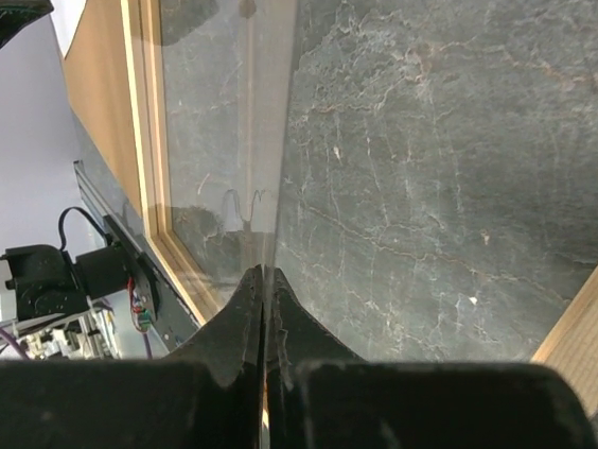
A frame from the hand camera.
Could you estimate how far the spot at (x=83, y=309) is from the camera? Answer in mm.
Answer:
About 555 millimetres from the camera.
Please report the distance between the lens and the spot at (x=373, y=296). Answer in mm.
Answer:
Maybe 204 millimetres.
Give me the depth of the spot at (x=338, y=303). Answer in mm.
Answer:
I'd estimate 229 millimetres.
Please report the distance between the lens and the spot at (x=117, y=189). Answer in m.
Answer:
0.571 metres or so.
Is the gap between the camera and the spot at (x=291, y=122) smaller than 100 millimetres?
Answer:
No
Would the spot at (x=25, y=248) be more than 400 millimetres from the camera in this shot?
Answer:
Yes
